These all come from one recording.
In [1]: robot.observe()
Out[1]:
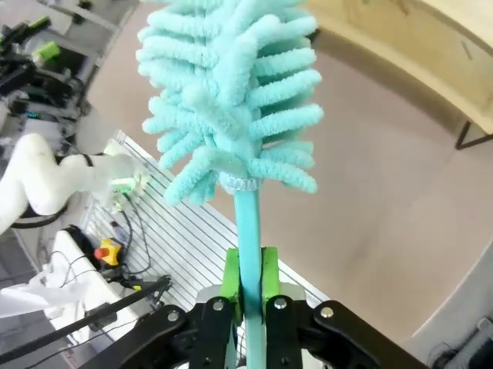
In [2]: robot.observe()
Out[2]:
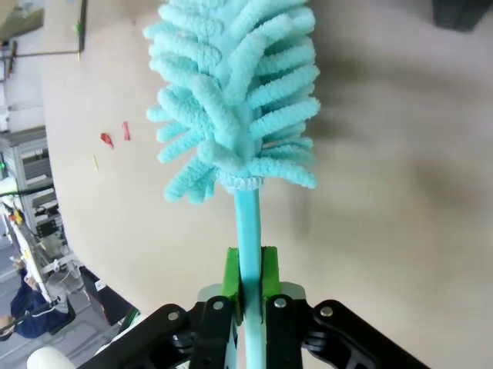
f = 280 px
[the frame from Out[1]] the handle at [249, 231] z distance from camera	0.113 meters
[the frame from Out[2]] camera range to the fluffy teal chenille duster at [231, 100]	0.086 meters
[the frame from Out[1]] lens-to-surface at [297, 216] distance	0.587 meters
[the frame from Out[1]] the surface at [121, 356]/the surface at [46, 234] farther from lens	the surface at [46, 234]
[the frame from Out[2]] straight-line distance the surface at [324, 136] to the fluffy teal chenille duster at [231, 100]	0.111 meters
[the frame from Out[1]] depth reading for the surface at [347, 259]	0.552 meters
